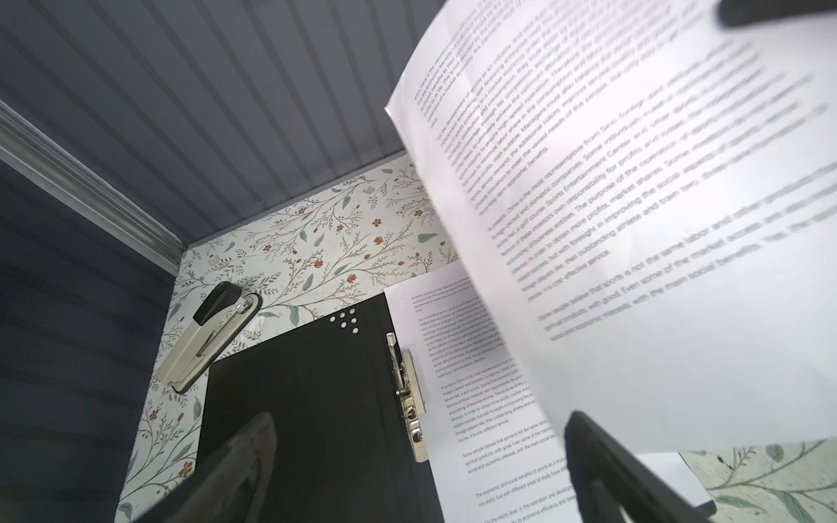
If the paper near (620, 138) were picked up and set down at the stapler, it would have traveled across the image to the left.
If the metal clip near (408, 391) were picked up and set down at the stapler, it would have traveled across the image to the left.
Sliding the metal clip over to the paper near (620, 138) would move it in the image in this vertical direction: up.
